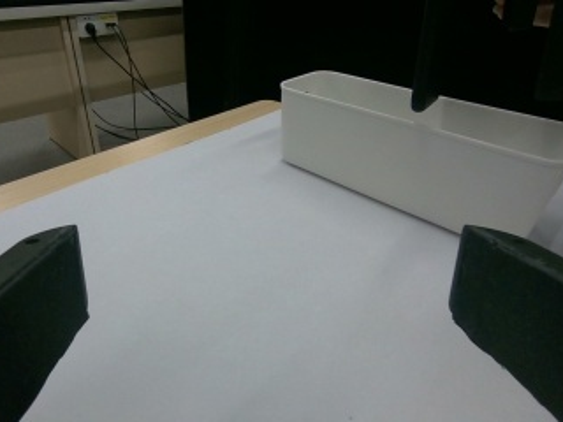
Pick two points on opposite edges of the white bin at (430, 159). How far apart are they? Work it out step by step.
Actual size ≈ 25.9 cm
Opposite edges: (281, 127), (558, 188)
Size in the image = √((558 - 281)² + (188 - 127)²) = 284 px
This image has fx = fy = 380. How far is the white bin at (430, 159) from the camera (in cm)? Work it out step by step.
Distance = focal length · actual size / size in the image = 380 · 25.9 / 284 = 34.7 cm
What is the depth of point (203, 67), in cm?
158.4
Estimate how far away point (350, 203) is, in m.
0.406
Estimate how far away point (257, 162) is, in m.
0.481
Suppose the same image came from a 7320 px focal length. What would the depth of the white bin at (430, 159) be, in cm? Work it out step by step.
Distance = focal length · actual size / size in the image = 7320 · 25.9 / 284 = 667.6 cm
